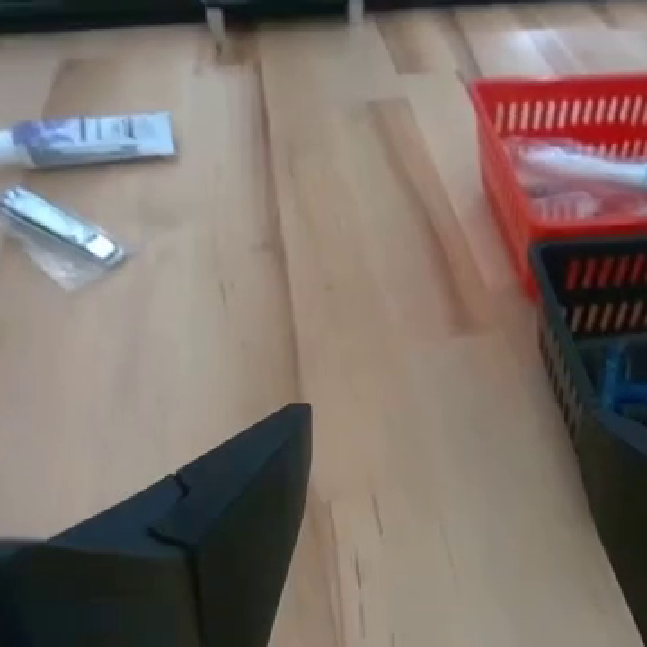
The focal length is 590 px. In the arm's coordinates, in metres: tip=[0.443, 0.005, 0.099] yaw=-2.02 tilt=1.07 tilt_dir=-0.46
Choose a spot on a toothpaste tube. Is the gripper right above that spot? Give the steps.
Toothpaste tube: at (74, 139)
Spot straight below the gripper: (427, 602)
Gap right in the picture ≈ -0.190 m
Gap up in the picture ≈ 0.229 m
Picture right, in the arm's axes = (cos(yaw), sin(yaw)) = (cos(-2.02), sin(-2.02)) = (-0.434, -0.901)
Picture up, in the arm's axes = (-sin(yaw), cos(yaw)) = (0.901, -0.434)
Move = gap right × picture right + gap up × picture up = -0.190 × (-0.434, -0.901) + 0.229 × (0.901, -0.434) = (0.289, 0.072) m
New position = tip + move = (0.443, 0.005) + (0.289, 0.072) = (0.732, 0.077) m
Length of the move = √(0.289² + 0.072²) = 0.298 m
Lined up (within 0.02 m)? 0.298 ≥ 0.02, so no
